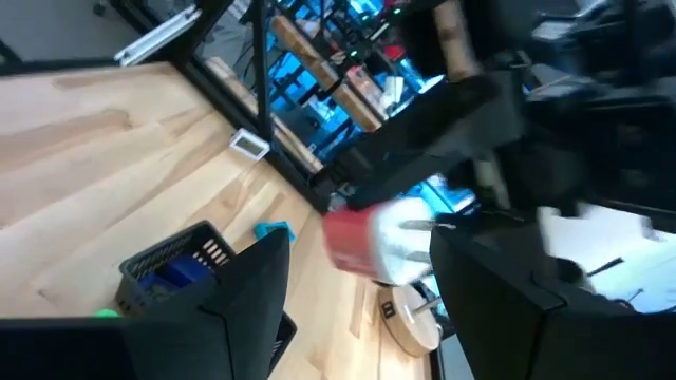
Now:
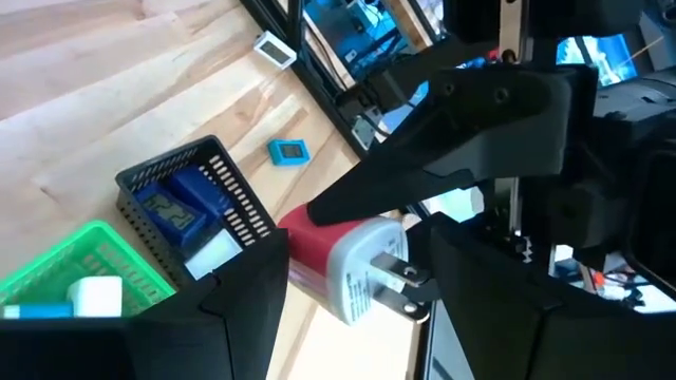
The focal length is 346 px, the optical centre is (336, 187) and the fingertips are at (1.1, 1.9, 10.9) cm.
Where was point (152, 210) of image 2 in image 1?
[154, 297]
